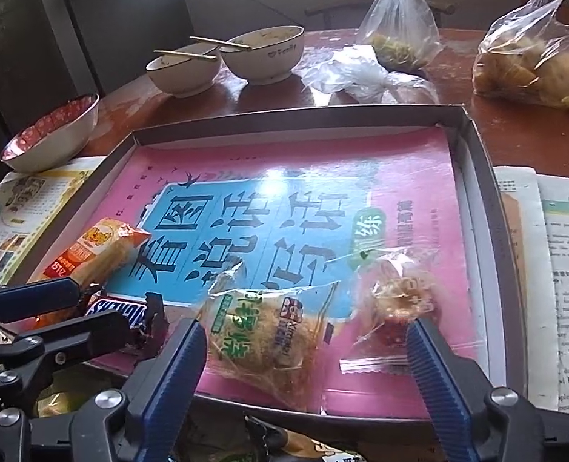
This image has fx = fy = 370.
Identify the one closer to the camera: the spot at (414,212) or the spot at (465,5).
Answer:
the spot at (414,212)
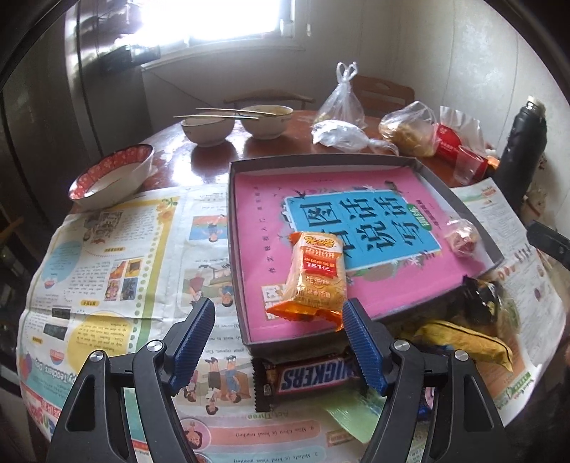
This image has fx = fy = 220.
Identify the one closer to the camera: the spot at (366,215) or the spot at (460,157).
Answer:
the spot at (366,215)
